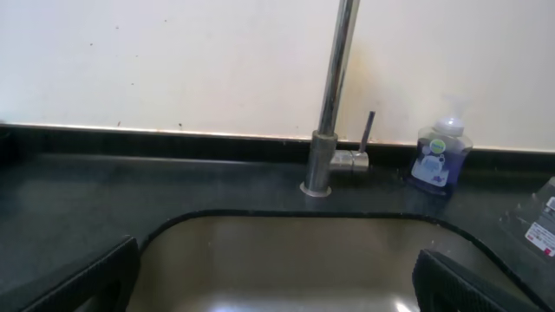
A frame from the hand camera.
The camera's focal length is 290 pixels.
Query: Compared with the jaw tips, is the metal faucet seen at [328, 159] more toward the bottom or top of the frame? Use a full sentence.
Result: The metal faucet seen at [328, 159] is nearer the top of the frame than the jaw tips.
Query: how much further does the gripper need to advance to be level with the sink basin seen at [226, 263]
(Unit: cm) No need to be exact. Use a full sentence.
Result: Projected onto the approach axis, the distance from the fingertips to the sink basin seen at [226, 263] comes to 18 centimetres.
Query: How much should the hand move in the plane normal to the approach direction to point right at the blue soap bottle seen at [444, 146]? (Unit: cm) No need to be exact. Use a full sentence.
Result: The alignment correction needed for the blue soap bottle seen at [444, 146] in the gripper frame is 26 centimetres to the right and 12 centimetres down.
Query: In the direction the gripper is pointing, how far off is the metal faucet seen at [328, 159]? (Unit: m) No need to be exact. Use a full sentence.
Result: To be level with the metal faucet seen at [328, 159], the gripper must still advance 0.29 metres.
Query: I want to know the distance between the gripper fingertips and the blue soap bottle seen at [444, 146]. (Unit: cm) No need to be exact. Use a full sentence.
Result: The separation between the fingertips and the blue soap bottle seen at [444, 146] measures 44 centimetres.
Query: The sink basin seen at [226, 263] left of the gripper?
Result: Yes
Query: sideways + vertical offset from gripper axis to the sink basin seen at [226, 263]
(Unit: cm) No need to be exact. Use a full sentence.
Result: To center the sink basin seen at [226, 263] on the tool axis, the gripper moves 7 centimetres to the left and 21 centimetres down.
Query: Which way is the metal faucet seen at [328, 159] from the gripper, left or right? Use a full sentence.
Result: To bring the tool in line with the metal faucet seen at [328, 159], nudge it right.
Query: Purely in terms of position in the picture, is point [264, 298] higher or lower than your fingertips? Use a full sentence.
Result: In the picture, point [264, 298] appears lower than the fingertips.
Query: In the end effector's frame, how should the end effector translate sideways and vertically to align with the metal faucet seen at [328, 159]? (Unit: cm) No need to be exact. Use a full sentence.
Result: Aligning the claw with the metal faucet seen at [328, 159] in the gripper frame takes 7 centimetres to the right and 12 centimetres down.
